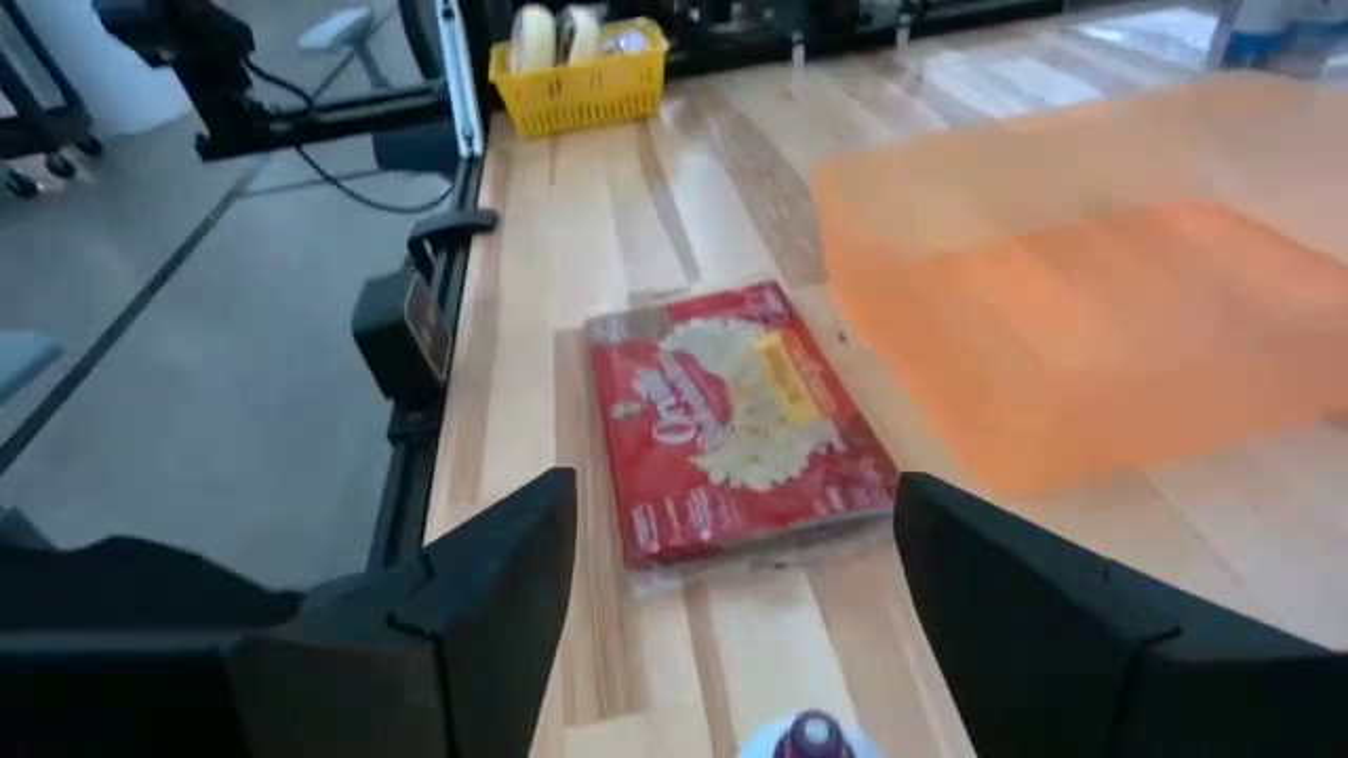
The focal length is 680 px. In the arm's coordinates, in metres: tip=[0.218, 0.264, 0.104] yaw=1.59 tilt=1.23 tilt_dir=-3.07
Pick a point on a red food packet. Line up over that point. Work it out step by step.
Red food packet: at (750, 462)
Where the gripper would land: below the picture
Error right in the picture ≈ 0.003 m
Error up in the picture ≈ 0.110 m
Picture right, in the arm's axes = (cos(yaw), sin(yaw)) = (cos(1.59), sin(1.59)) = (-0.019, 1.000)
Picture up, in the arm's axes = (-sin(yaw), cos(yaw)) = (-1.000, -0.019)
Move = error right × picture right + error up × picture up = 0.003 × (-0.019, 1.000) + 0.110 × (-1.000, -0.019) = (-0.110, 0.001) m
Goal = tip + move = (0.218, 0.264) + (-0.110, 0.001) = (0.108, 0.265) m
Length of the move = √((-0.110)² + 0.001²) = 0.110 m
Lined up to begin with (within 0.02 m)? 0.110 ≥ 0.02, so no
